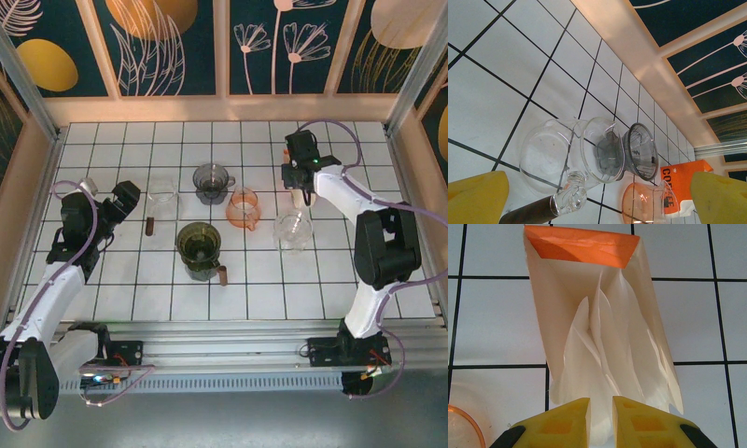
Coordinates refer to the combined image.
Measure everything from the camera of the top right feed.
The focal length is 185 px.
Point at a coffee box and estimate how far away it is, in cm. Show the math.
Pixel: (684, 179)
Edge pixels: (685, 162), (691, 212)
Size in pixels = sqrt((691 - 685)**2 + (212 - 162)**2) = 50 px
Physical size ~ 12.4 cm
Distance = focal length * physical size / size in pixels = 185 * 12.4 / 50 = 45.9 cm
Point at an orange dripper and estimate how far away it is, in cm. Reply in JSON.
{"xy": [644, 205], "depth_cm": 42.1}
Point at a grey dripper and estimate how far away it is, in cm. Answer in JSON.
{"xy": [639, 150], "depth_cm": 37.9}
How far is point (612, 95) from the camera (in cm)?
46.3
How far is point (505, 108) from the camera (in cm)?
25.1
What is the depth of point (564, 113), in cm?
32.8
